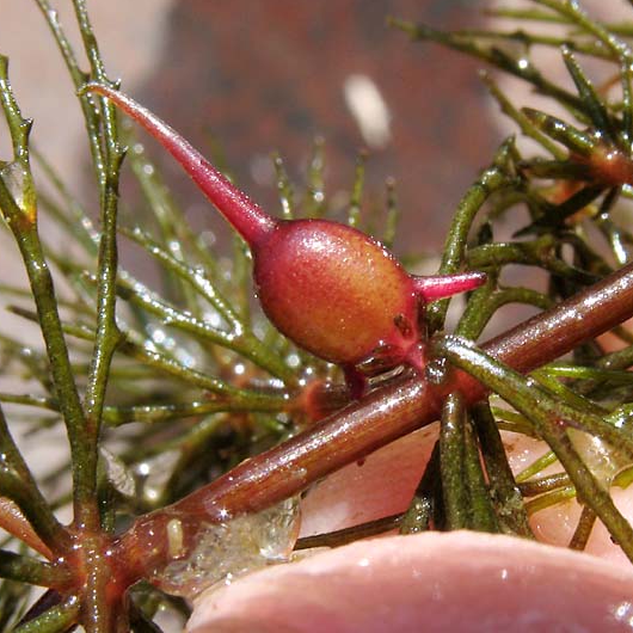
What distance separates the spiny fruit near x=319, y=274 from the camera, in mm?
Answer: Somewhere near 37 mm.
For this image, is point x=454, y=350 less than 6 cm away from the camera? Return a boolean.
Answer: True
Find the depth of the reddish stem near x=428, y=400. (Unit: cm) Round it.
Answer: 4 cm.
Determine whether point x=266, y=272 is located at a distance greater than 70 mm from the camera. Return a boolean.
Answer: False
